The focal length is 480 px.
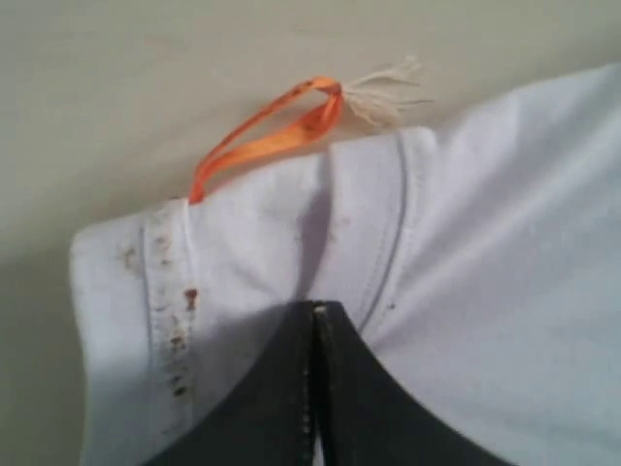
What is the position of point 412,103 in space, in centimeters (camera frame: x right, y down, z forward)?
(3.2, -3.4, 14.9)

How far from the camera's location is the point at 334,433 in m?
0.066

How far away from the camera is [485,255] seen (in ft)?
0.447

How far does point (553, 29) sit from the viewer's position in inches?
5.88

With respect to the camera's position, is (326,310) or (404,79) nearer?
(326,310)

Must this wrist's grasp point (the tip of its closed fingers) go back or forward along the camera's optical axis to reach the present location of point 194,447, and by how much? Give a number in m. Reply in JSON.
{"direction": "back", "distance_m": 0.057}

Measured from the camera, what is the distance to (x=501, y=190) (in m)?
0.141

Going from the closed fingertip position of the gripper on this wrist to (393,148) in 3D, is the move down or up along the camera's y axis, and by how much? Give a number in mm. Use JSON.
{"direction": "up", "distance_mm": 50}

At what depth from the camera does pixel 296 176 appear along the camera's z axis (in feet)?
0.418

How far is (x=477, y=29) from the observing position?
5.94 inches

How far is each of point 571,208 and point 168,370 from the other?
11.9cm

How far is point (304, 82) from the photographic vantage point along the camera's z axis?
15.1cm

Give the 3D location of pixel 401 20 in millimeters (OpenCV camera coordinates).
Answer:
(29, -61, 153)

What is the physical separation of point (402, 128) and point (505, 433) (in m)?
0.090

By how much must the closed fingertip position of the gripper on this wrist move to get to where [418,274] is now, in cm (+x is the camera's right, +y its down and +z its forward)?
(2.9, -1.4, 1.3)

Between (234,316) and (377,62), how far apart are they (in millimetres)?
90

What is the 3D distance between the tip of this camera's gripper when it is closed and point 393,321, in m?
0.024

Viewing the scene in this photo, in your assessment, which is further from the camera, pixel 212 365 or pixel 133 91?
pixel 133 91

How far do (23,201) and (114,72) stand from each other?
0.050 m

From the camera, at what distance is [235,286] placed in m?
0.116

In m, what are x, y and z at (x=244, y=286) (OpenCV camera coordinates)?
(-0.016, 0.019, 0.117)

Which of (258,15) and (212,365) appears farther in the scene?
(258,15)

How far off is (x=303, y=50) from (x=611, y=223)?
0.106 m

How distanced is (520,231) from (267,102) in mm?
85

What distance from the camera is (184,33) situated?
0.517 feet
